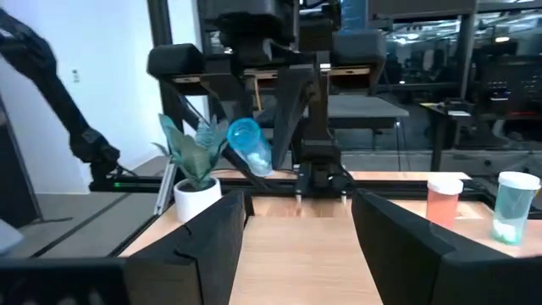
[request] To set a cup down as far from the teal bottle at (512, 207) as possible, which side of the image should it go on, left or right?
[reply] left
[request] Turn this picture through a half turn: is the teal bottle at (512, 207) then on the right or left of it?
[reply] left
